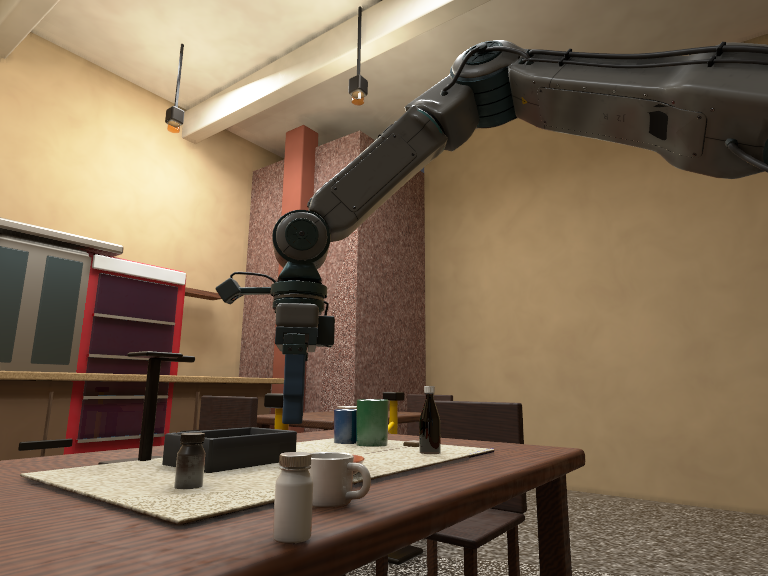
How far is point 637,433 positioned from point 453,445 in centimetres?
362.8

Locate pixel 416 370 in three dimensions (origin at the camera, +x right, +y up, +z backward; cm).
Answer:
(37.0, -93.9, -554.6)

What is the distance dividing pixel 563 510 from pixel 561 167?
14.700 feet

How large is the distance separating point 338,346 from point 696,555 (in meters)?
3.186

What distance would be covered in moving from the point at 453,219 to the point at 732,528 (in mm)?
3834

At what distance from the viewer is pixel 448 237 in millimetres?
5829

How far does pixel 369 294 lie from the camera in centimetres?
499.2

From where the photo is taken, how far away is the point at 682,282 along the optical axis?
4.311 m

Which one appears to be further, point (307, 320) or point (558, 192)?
point (558, 192)

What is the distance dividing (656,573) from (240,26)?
489.2 centimetres

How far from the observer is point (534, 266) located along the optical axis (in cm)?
513.8

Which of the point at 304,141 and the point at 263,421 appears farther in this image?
the point at 304,141

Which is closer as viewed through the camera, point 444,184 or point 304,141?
point 304,141

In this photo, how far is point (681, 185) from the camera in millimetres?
4445

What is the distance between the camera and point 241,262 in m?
5.891

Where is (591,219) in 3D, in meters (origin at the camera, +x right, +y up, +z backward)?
(2.073, 0.684, -4.871)

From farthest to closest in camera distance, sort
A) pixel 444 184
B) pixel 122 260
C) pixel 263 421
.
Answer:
pixel 444 184 > pixel 122 260 > pixel 263 421

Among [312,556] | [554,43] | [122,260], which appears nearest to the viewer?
[312,556]

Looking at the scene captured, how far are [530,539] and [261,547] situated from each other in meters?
3.054

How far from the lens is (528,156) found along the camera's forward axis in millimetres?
5390

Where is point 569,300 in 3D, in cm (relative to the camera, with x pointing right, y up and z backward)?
(185.1, -12.5, -486.5)

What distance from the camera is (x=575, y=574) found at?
2490 mm

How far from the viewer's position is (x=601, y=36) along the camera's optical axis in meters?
4.301
